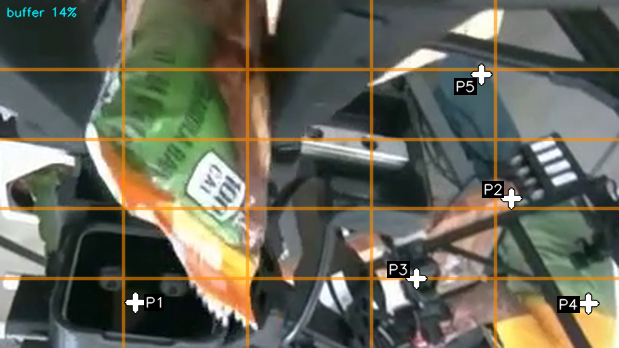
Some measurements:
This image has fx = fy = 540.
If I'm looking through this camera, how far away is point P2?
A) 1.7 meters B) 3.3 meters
A)

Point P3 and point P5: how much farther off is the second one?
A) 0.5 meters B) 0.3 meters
A)

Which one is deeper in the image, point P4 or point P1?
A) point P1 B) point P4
B)

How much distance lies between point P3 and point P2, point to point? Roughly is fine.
0.4 meters

